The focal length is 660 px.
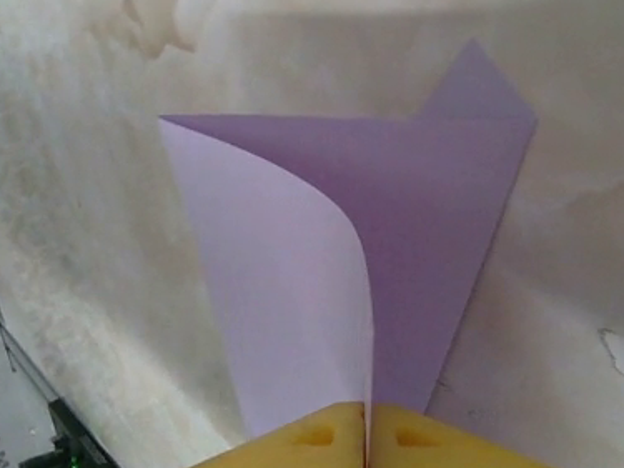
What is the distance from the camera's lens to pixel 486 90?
0.345 ft

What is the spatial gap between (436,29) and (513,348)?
0.060 metres

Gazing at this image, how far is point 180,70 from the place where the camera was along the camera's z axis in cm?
19.2

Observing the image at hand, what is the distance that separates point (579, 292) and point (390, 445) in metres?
0.045

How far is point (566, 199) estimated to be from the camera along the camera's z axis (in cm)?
10.0

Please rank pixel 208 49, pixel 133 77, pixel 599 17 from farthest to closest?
pixel 133 77 > pixel 208 49 > pixel 599 17

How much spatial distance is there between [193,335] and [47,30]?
0.144 metres

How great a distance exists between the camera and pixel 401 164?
11.0 centimetres

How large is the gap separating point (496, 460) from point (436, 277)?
0.050 metres

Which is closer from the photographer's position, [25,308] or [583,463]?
[583,463]

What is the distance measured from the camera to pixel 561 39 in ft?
0.298

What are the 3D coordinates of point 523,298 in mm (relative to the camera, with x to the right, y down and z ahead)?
(37, 11, 114)

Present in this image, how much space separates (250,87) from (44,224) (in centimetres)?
28.1

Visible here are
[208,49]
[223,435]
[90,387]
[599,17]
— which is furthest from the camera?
[90,387]

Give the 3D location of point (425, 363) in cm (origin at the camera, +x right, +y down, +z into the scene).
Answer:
(2.3, 2.6, 13.4)

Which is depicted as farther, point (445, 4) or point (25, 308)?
point (25, 308)

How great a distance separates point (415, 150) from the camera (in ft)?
0.355

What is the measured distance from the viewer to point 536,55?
9.5 cm

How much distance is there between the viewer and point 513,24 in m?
0.097

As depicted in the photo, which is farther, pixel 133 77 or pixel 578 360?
pixel 133 77

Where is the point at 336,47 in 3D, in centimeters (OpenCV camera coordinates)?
(0.5, -3.8, 13.2)

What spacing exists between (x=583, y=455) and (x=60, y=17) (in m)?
0.243

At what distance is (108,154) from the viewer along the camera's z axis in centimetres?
26.7
